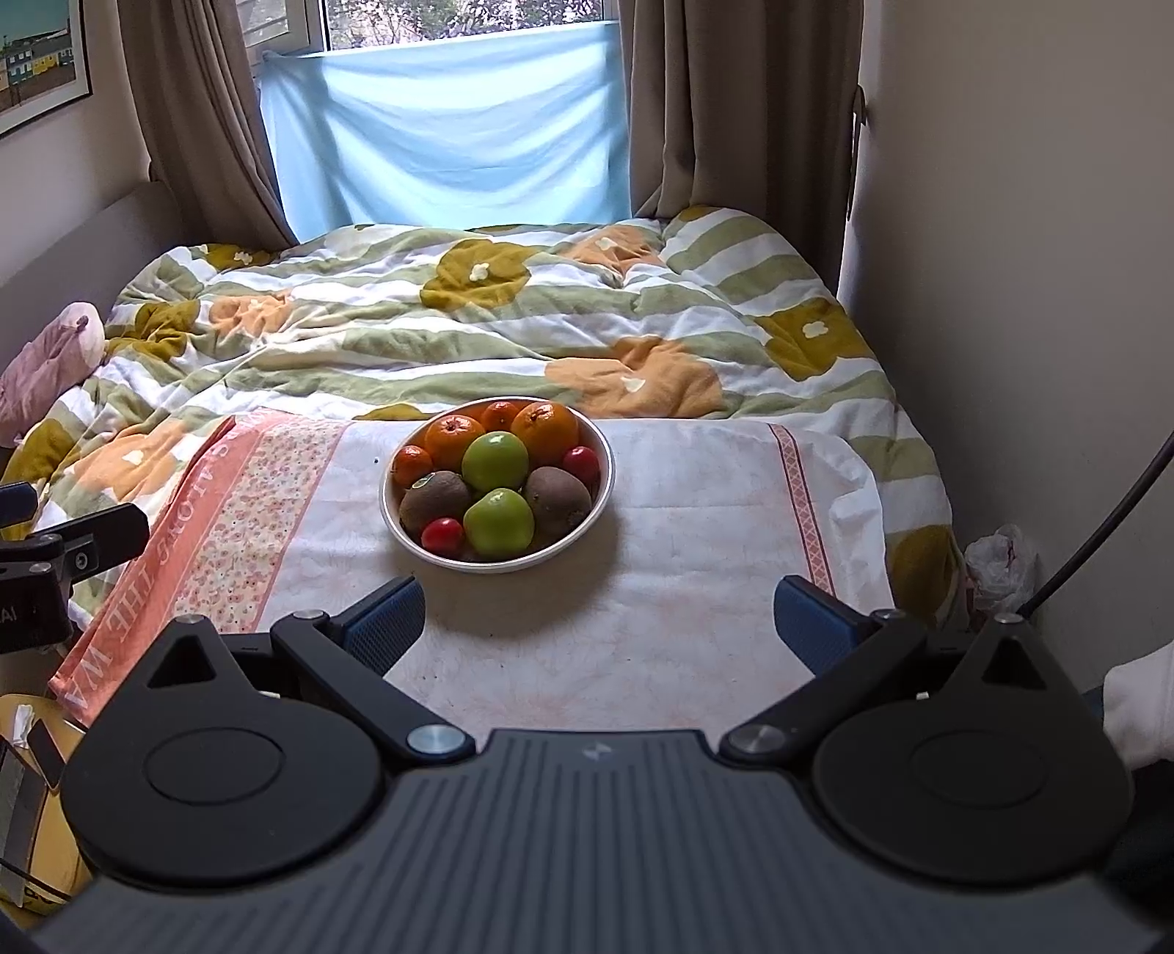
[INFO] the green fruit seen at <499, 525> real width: 52 mm.
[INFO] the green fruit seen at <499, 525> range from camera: 398 mm.
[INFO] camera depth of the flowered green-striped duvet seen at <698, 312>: 971 mm.
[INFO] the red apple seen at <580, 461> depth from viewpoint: 456 mm.
